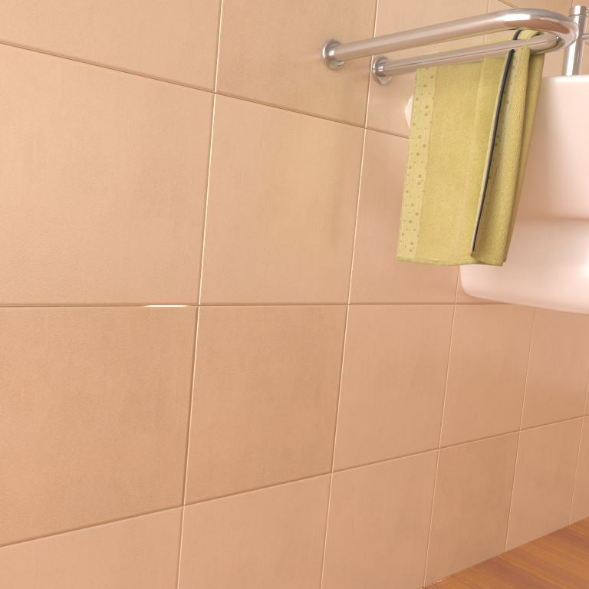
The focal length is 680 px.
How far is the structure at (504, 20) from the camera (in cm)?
86.9
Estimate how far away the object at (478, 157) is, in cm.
91.5
